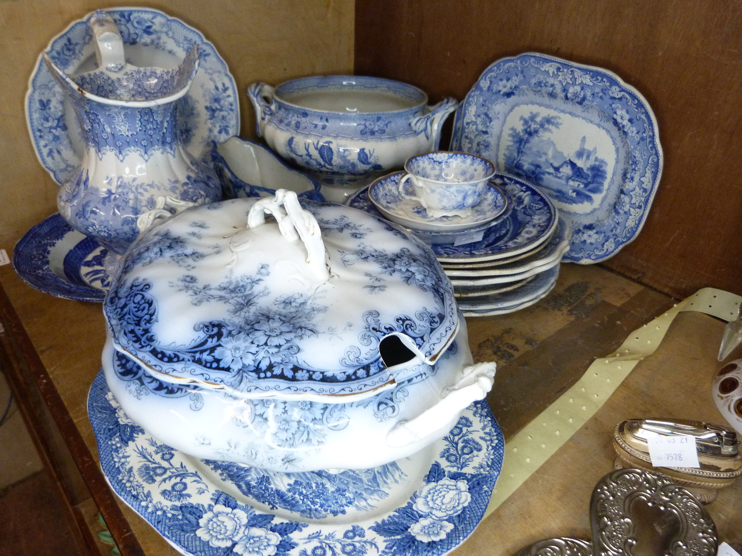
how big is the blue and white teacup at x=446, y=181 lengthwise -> 10.2cm
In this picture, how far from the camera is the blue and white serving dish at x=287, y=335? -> 52.9cm
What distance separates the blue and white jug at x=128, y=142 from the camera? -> 75.7cm
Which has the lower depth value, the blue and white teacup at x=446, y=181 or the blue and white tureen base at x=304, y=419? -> The blue and white tureen base
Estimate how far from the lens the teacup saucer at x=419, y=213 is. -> 81.5cm
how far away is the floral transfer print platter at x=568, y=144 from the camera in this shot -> 87.1cm
